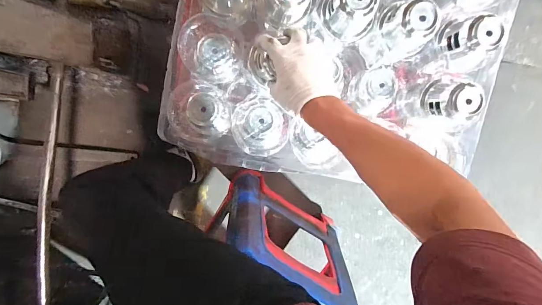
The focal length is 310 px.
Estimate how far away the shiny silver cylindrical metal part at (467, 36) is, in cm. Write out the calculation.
Edge pixels: (438, 37), (504, 30)
Actual span: about 11.2 cm
Span in the image = sqrt((504 - 438)^2 + (37 - 30)^2) = 66 px
Distance from the camera = focal length * actual span / span in the image = 310 * 11.2 / 66 = 52.6 cm
